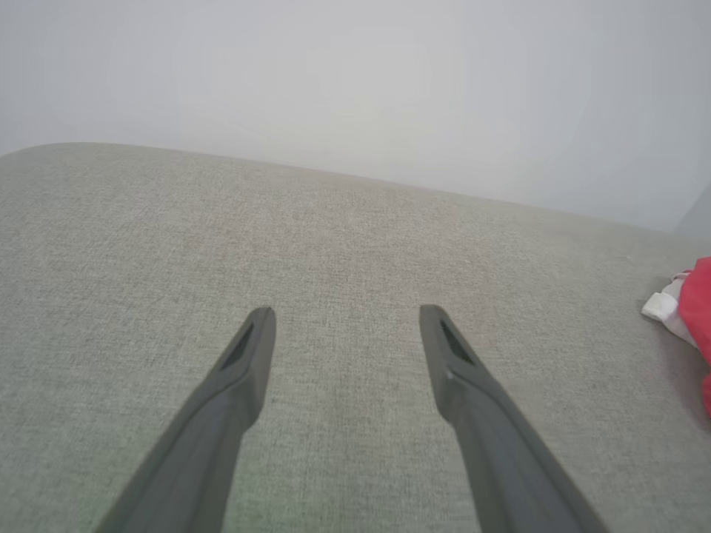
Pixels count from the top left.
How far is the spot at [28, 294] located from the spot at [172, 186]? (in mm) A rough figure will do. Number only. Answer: 148
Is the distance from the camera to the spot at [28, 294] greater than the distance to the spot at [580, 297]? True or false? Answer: False.
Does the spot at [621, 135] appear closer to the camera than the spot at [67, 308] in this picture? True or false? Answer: False.
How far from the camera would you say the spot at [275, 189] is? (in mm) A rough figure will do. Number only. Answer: 339
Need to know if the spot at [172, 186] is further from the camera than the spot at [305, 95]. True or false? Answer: False.
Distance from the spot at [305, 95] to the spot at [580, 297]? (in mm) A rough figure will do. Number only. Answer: 436
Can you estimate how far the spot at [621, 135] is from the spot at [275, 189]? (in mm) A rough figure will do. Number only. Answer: 564
